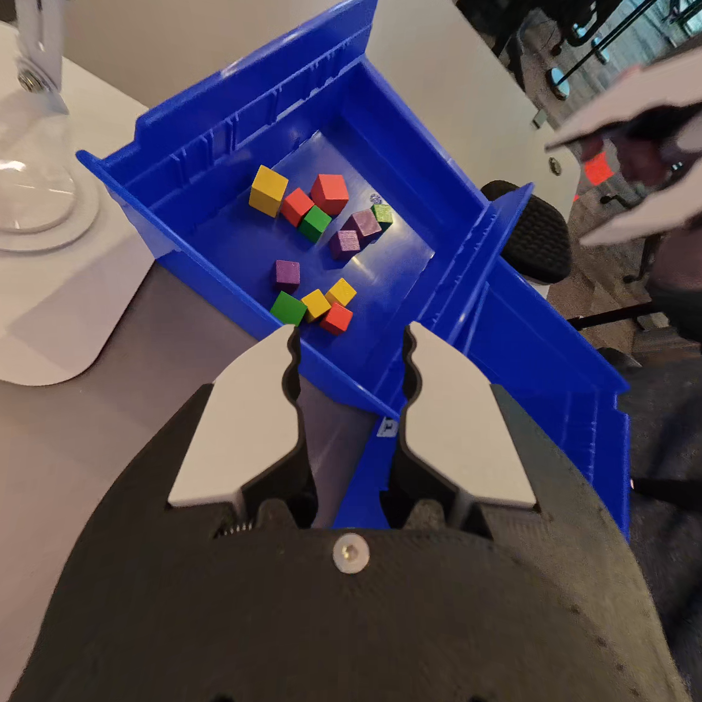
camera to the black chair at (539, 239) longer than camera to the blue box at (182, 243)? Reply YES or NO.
YES
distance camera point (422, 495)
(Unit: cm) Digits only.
7.1
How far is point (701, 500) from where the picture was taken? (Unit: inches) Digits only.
8.9
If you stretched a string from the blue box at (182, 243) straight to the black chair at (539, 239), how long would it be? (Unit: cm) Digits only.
46.2
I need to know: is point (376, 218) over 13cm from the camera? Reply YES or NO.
YES
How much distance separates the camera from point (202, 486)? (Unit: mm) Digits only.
63
